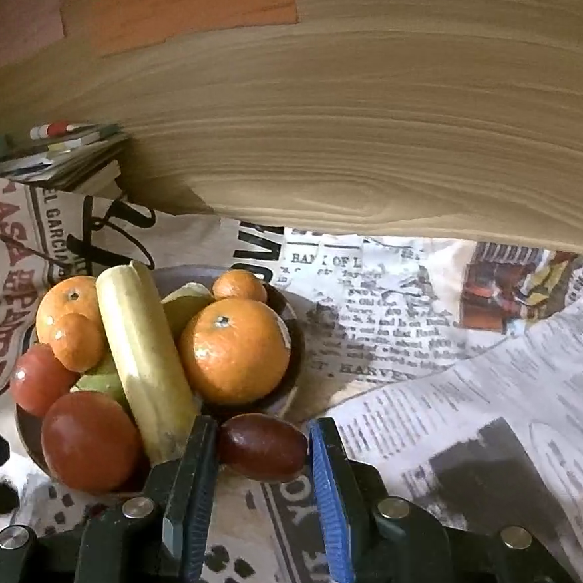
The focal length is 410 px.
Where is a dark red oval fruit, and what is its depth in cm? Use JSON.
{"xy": [262, 446], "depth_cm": 11.3}
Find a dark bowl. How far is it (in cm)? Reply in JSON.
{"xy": [295, 356], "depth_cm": 23.9}
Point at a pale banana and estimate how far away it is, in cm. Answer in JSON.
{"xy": [142, 356], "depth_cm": 19.4}
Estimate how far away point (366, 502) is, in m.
0.082
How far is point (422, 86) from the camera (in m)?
0.242
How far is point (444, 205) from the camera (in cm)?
29.7
